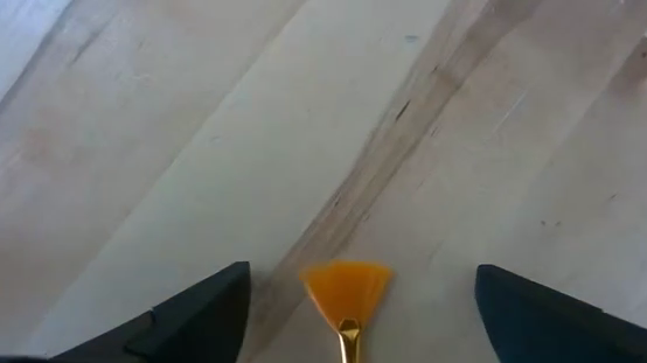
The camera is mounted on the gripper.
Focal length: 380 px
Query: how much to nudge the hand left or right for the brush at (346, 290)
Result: Left 0.6 centimetres.
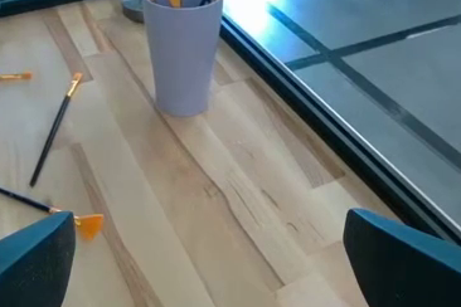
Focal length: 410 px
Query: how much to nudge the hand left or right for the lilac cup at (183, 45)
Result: Left 1.0 centimetres.
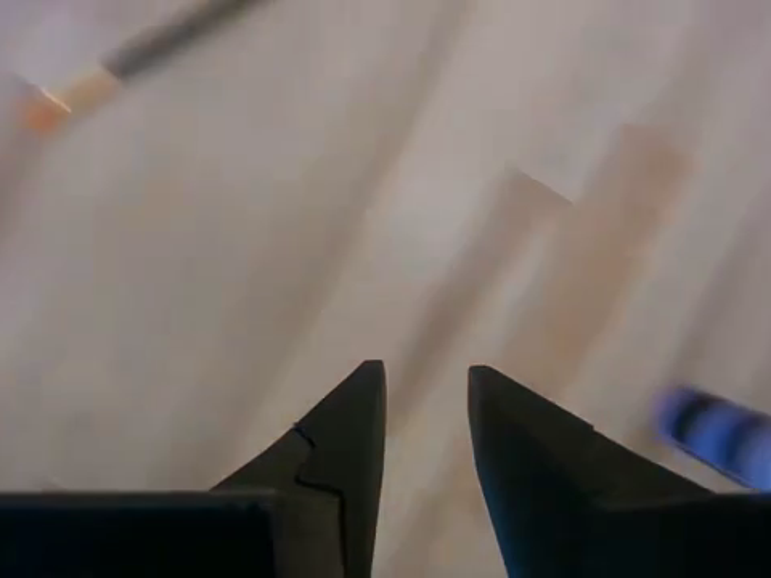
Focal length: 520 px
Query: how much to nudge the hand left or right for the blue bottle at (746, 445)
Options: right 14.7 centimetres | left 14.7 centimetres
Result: right 14.7 centimetres
